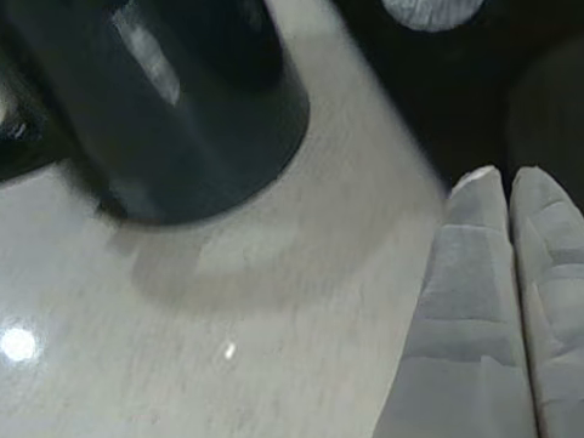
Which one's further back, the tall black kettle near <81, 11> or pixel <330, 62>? pixel <330, 62>
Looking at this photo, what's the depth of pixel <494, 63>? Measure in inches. about 18.3 inches
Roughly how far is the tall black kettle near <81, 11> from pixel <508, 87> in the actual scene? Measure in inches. about 9.3 inches
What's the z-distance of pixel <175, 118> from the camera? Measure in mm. about 404 millimetres
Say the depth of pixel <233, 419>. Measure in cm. about 39.6 centimetres
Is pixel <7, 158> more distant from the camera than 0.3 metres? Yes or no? yes
